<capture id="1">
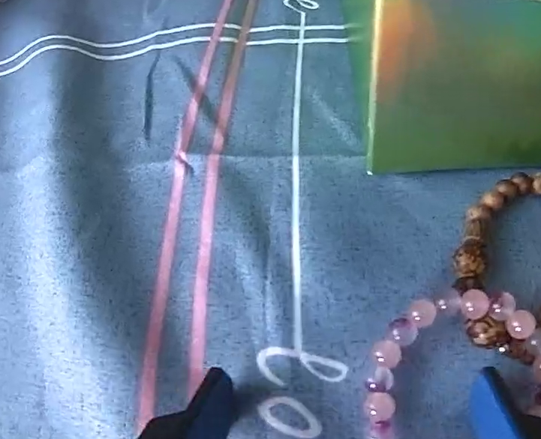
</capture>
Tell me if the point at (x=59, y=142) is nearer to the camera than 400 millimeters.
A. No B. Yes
B

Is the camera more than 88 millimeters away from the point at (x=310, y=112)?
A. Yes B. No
A

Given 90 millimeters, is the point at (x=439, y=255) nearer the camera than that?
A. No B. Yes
A

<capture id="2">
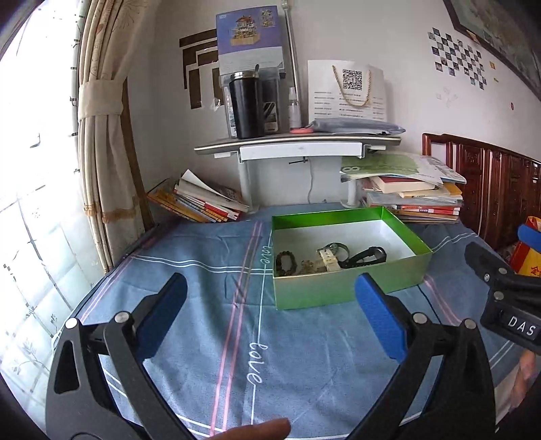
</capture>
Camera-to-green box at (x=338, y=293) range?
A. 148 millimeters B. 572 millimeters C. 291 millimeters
C

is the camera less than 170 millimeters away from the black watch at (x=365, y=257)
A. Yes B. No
B

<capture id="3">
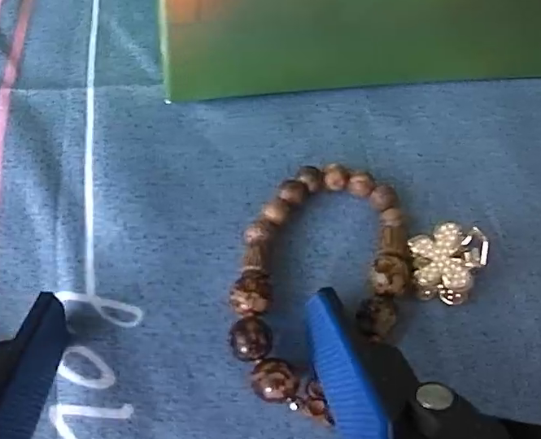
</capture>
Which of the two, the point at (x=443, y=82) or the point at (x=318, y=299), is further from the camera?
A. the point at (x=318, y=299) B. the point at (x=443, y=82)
B

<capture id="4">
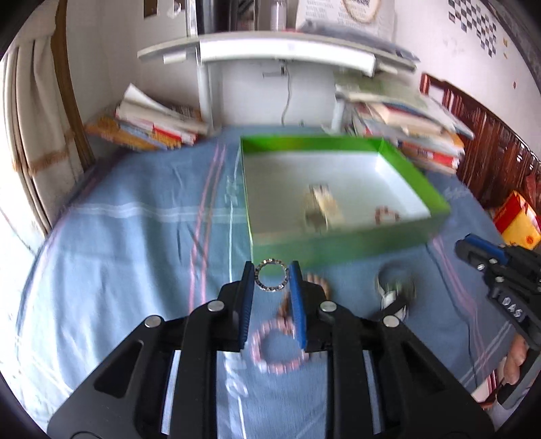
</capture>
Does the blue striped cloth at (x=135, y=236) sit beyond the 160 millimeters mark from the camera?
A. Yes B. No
A

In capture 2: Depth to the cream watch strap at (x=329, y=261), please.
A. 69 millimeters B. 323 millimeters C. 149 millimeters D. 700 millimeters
B

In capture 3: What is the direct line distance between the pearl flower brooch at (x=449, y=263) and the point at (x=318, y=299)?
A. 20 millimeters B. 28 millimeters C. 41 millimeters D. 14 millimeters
C

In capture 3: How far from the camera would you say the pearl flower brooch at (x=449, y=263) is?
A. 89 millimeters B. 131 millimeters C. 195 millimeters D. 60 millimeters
B

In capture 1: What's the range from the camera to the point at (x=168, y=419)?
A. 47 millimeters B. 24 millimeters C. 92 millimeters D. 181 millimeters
C

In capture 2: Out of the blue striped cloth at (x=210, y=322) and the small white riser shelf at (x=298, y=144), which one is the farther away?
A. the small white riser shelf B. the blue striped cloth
A

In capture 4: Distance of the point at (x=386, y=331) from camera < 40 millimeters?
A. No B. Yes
A

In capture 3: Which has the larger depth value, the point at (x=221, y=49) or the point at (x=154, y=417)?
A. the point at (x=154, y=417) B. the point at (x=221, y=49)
B

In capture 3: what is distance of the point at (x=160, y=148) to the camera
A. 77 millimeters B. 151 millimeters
B

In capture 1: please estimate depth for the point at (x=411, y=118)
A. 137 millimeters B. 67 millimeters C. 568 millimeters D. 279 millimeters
A

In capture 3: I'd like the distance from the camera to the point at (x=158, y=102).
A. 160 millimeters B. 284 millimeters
A

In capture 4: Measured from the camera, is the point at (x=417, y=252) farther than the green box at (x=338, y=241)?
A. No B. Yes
B

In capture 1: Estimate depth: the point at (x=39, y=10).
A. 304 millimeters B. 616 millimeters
A

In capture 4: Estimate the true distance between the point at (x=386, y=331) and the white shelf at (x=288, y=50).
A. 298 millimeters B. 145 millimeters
A

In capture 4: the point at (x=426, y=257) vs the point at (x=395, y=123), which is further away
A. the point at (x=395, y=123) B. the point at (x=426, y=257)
A

